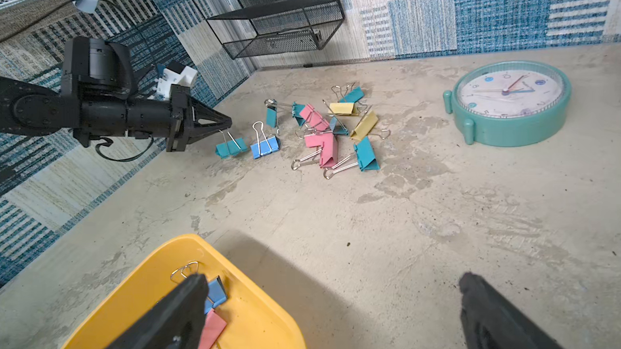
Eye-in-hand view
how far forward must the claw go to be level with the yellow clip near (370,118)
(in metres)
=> 0.347 metres
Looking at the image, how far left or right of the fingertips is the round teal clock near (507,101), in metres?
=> 0.213 metres to the right
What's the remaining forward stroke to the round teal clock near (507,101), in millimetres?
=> 254 millimetres
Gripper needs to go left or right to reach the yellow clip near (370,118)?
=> right
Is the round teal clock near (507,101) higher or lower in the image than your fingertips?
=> higher
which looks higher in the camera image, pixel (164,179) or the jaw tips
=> pixel (164,179)
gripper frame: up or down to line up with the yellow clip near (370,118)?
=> down
